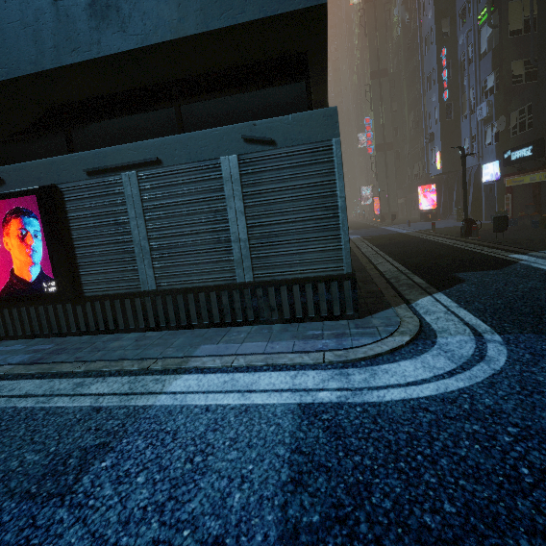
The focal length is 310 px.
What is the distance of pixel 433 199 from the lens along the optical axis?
30794mm

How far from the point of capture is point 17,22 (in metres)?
5.37

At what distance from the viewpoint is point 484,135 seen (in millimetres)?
20042

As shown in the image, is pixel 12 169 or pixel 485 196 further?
pixel 485 196

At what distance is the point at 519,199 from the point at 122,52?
20.5m

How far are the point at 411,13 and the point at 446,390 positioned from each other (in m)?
42.4

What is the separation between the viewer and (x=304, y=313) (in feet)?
17.8

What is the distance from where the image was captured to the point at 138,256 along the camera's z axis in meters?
5.77

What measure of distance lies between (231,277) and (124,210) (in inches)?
92.0

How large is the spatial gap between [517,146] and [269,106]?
16.3 meters

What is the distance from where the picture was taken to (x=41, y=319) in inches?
253

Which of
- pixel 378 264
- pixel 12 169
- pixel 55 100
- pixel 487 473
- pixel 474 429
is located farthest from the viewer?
pixel 378 264

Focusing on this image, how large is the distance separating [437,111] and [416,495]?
28.6m

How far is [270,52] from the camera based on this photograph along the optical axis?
18.7ft

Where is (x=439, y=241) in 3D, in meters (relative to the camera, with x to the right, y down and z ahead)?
(7.70, -1.47, 14.02)

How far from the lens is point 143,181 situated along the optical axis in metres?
5.47

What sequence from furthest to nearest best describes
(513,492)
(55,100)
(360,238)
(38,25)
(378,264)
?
(360,238), (378,264), (55,100), (38,25), (513,492)

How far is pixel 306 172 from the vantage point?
496cm

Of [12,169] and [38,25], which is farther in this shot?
[12,169]

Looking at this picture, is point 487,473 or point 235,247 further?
point 235,247

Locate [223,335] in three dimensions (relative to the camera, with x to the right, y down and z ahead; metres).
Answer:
(-0.84, 1.06, 5.31)

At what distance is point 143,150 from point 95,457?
4.67 m

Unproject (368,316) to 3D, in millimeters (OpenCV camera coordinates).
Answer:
(1661, 743, 5343)
